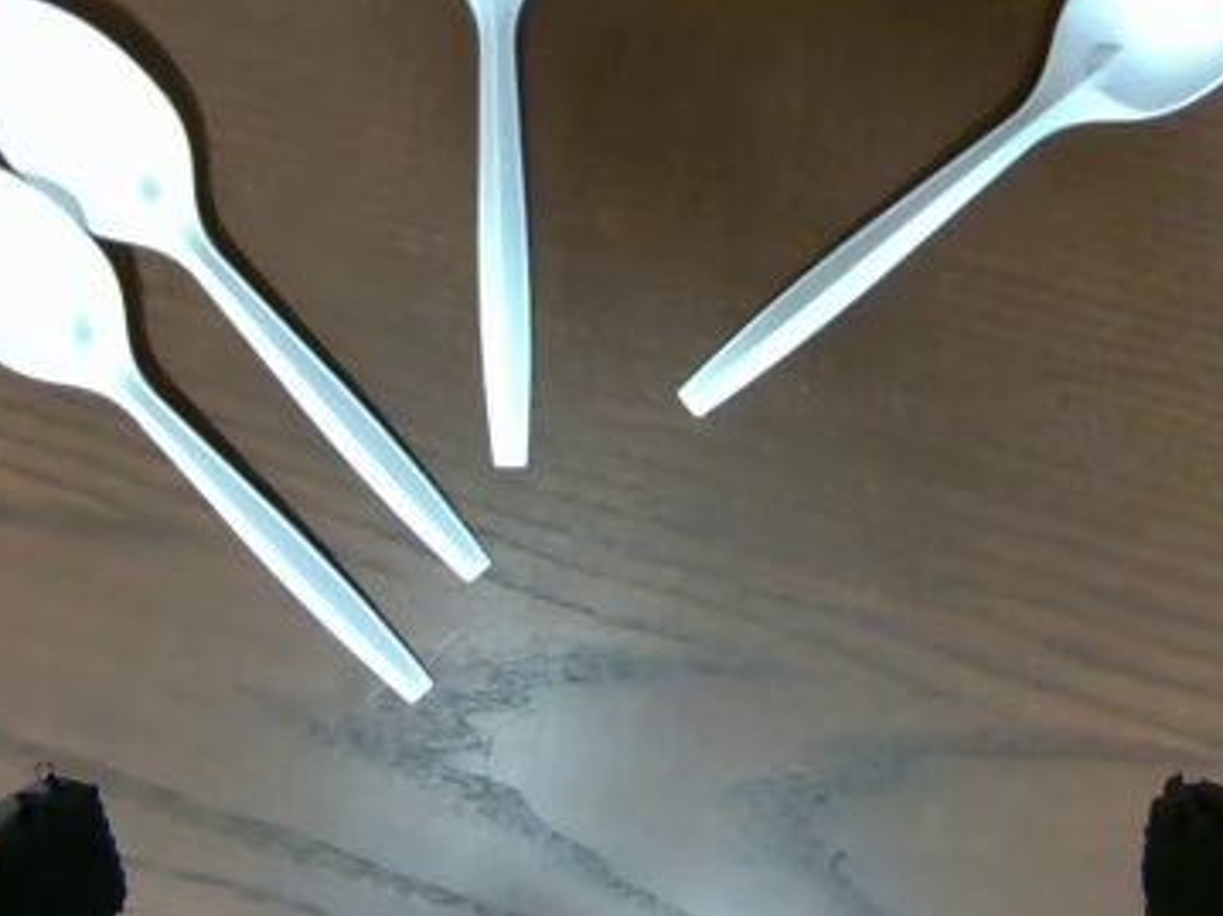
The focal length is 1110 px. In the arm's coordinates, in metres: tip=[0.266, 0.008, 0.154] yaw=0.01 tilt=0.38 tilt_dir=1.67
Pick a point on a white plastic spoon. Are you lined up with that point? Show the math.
White plastic spoon: pixel (80, 114)
Going straight down, the gripper lands at: (636, 539)
Gap right in the image ≈ -0.126 m
Gap up in the image ≈ 0.096 m
Image right, in the arm's axes = (cos(yaw), sin(yaw)) = (cos(0.01), sin(0.01)) = (1.000, 0.010)
Image up, in the arm's axes = (-sin(yaw), cos(yaw)) = (-0.010, 1.000)
Move = gap right × image right + gap up × image up = -0.126 × (1.000, 0.010) + 0.096 × (-0.010, 1.000) = (-0.127, 0.095) m
New position = tip + move = (0.266, 0.008) + (-0.127, 0.095) = (0.139, 0.103) m
Distance to move = √((-0.127)² + 0.095²) = 0.159 m
Lined up (within 0.02 m)? 0.159 ≥ 0.02, so no
